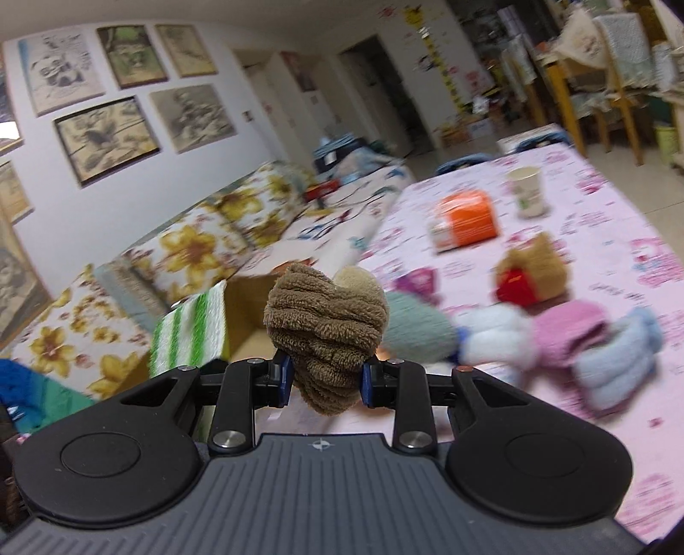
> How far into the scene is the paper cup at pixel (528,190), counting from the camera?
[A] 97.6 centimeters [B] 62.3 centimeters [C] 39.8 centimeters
[C] 39.8 centimeters
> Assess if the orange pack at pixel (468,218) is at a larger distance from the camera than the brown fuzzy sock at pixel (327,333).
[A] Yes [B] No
[A] Yes
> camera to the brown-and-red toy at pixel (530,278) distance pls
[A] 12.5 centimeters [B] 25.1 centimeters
[B] 25.1 centimeters
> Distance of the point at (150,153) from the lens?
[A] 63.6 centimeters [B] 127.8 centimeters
[B] 127.8 centimeters
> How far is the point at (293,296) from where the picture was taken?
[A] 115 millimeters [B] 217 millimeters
[A] 115 millimeters
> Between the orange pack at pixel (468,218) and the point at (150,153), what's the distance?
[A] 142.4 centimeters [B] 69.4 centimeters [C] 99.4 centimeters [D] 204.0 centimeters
[A] 142.4 centimeters
